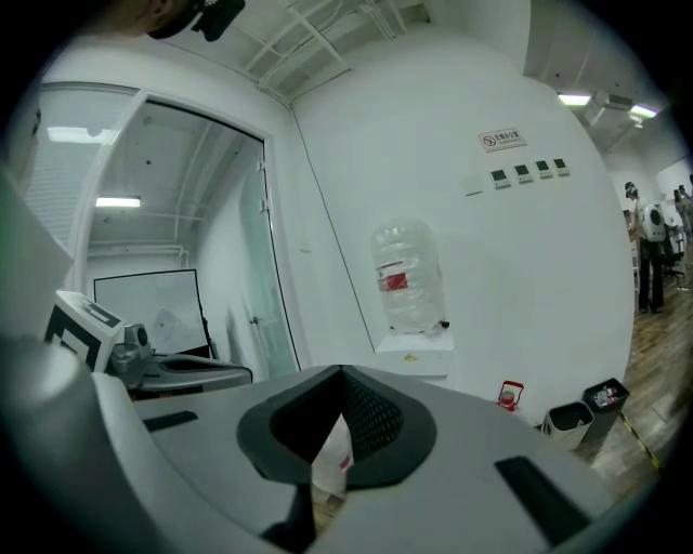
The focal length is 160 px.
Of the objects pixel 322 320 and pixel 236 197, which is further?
pixel 236 197

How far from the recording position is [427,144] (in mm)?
668

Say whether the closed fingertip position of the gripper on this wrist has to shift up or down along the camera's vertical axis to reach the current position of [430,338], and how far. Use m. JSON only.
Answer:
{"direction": "down", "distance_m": 0.172}

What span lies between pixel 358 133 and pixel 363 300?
1.05 m

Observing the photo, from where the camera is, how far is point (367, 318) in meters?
0.91

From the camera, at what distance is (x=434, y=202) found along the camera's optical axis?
70.0 centimetres

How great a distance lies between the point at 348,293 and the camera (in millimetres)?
961

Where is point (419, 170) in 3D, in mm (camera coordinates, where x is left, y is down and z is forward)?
(-378, -564, 711)

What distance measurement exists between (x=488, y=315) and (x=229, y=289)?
241.5 cm

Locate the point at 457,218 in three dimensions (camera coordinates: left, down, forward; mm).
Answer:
(-525, -291, 660)

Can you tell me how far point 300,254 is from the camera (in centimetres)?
100.9

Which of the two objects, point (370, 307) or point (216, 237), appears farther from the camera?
point (216, 237)

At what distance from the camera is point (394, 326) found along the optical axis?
0.67 meters

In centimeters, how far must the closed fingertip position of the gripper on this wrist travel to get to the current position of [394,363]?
58.9

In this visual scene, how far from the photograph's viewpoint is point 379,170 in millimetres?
807

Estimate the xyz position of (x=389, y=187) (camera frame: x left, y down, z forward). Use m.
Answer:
(-0.231, -0.493, 0.794)

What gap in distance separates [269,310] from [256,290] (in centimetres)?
26.7

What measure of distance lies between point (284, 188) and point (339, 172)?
0.38 m

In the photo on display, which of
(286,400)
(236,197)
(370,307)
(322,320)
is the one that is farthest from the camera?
(236,197)

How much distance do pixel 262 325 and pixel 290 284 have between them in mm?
769

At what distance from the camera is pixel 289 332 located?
0.86 meters

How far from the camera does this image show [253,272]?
55.13 inches

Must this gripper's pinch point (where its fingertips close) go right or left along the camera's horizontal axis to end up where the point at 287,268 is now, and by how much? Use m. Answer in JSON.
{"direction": "left", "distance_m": 0.332}

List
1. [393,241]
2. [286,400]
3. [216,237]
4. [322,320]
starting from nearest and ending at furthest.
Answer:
[286,400], [393,241], [322,320], [216,237]

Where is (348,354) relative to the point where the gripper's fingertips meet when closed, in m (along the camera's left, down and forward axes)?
(-0.020, 0.428, 0.891)

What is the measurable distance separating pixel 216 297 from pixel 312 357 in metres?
2.12

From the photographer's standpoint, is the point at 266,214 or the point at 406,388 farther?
the point at 266,214
